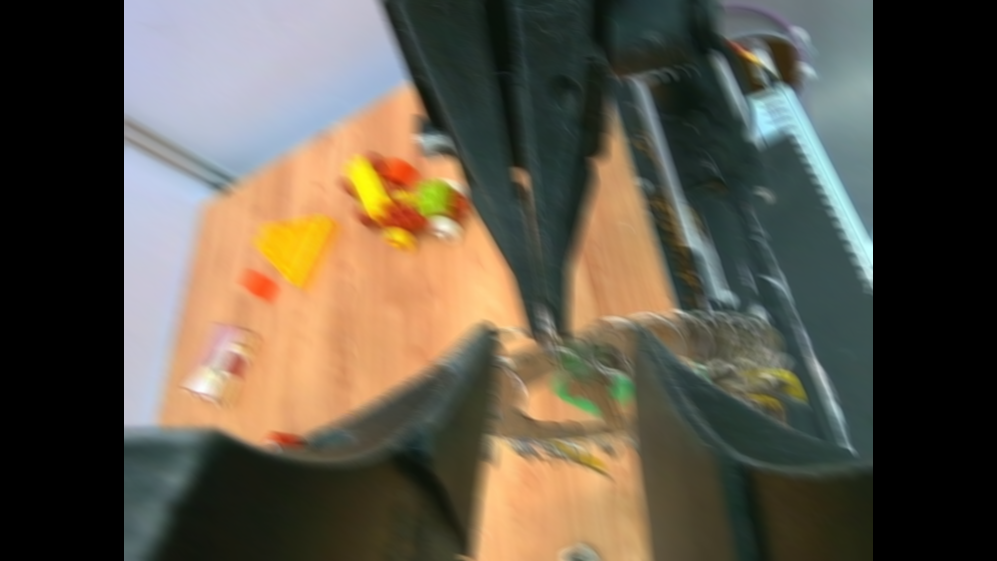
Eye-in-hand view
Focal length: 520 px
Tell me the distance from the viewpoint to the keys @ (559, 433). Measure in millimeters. about 176 millimetres
